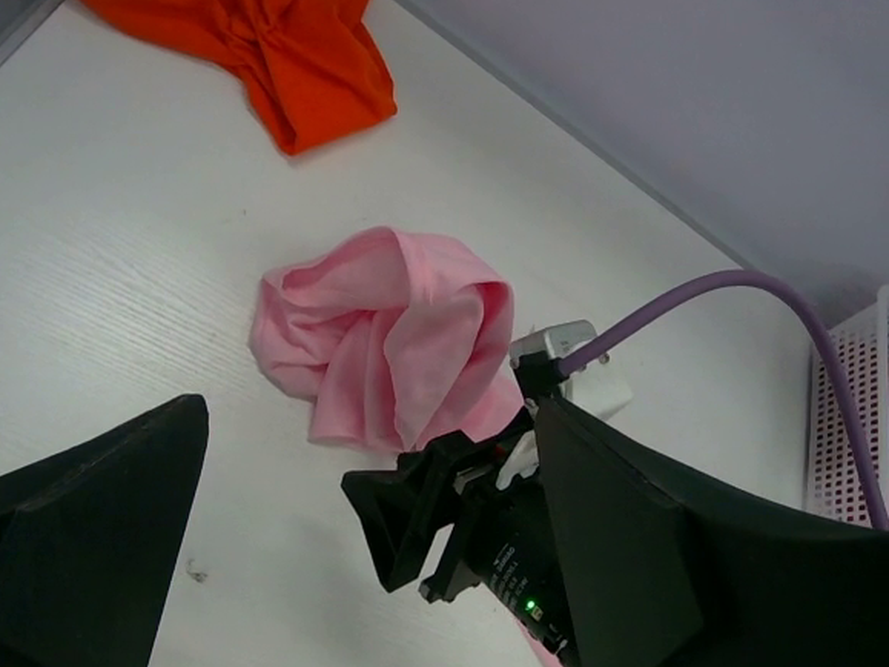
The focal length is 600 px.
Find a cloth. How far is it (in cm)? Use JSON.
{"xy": [338, 314], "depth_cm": 43.7}
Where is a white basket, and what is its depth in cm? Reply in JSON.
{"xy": [836, 498], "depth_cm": 64.2}
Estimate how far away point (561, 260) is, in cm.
61.0
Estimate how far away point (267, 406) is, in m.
0.440
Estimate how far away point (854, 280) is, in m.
0.753
